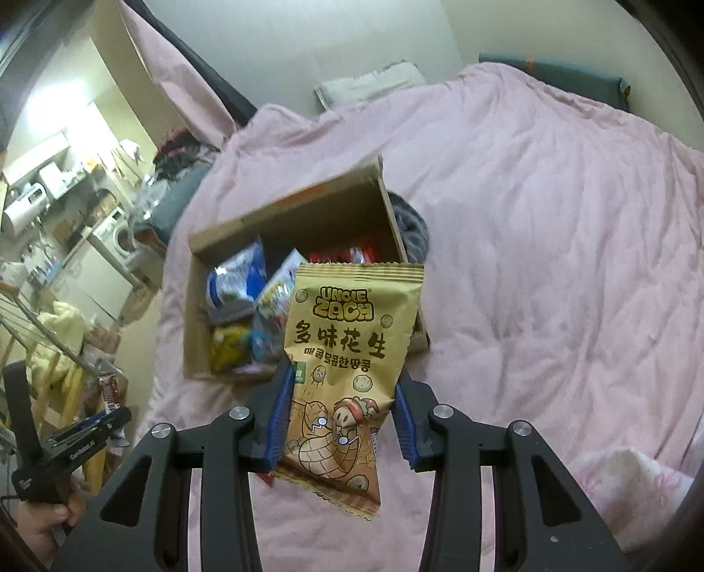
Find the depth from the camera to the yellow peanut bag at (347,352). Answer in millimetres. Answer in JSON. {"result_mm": 101}
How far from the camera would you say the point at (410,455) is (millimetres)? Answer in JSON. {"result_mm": 68}
